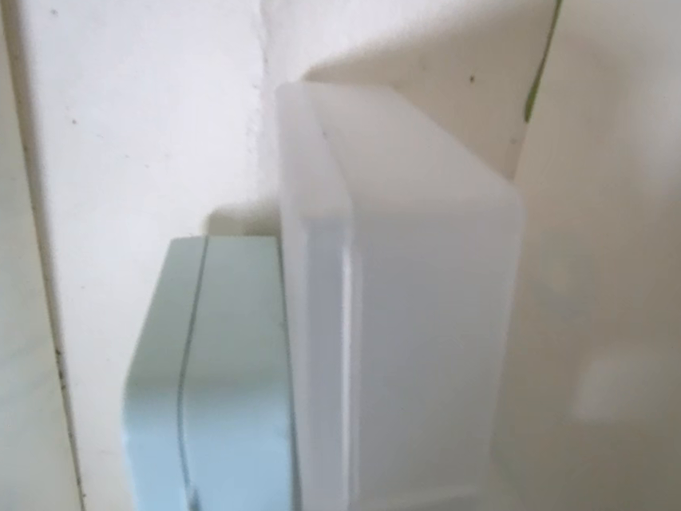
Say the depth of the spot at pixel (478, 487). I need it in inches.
3.0
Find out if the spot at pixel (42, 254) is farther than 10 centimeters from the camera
Yep
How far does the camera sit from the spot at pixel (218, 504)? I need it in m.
0.100
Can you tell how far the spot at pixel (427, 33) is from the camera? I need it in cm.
11.4
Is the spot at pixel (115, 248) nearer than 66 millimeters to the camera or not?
Nope
